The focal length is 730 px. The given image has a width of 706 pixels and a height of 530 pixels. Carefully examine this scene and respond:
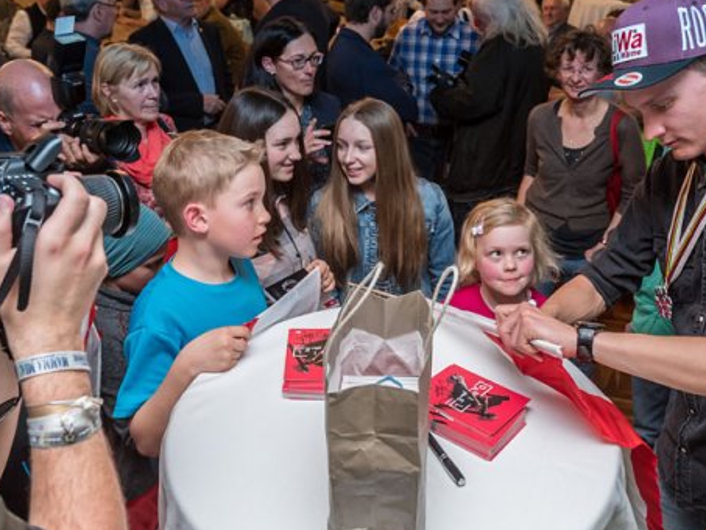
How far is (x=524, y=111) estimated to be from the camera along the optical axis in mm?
3622

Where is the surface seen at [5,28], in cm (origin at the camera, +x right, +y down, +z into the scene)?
(-289, -198, 628)

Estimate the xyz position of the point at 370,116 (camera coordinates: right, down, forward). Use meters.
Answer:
(0.06, -0.51, 2.51)

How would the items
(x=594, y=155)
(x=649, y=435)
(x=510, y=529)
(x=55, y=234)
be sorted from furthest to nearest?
1. (x=594, y=155)
2. (x=649, y=435)
3. (x=510, y=529)
4. (x=55, y=234)

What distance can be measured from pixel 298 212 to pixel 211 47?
6.88 ft

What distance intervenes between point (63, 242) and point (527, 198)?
2524mm

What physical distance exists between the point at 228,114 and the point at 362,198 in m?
0.57

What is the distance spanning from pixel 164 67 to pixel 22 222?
305cm

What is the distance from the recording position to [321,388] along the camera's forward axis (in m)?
1.55

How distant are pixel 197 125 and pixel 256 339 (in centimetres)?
239

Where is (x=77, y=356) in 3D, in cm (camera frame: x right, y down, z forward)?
(-38, 13, 106)

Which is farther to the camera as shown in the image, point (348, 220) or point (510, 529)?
point (348, 220)

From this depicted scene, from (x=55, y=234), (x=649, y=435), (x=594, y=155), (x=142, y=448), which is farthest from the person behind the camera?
(x=594, y=155)

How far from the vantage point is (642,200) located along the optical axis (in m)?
1.76

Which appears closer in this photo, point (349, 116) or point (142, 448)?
point (142, 448)

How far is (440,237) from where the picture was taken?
8.81 feet

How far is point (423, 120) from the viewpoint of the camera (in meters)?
3.92

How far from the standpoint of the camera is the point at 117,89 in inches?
122

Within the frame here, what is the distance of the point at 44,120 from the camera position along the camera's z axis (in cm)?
264

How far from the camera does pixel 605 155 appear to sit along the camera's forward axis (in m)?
3.04

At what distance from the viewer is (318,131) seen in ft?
9.25

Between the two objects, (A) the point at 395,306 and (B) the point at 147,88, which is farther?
(B) the point at 147,88

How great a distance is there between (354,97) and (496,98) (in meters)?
0.71
